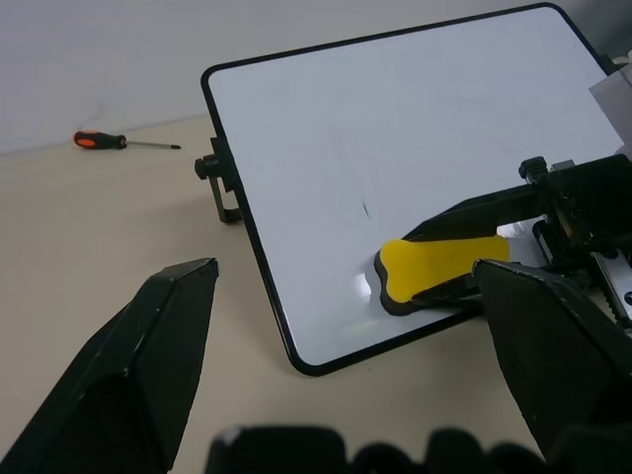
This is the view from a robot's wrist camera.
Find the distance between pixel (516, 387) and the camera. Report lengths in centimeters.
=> Approximately 8.5 centimeters.
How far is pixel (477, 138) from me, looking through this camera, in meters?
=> Roughly 0.255 meters.
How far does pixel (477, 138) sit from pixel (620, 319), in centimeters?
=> Roughly 14.2 centimeters in a straight line.
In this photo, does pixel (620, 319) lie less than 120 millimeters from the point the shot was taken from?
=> nope
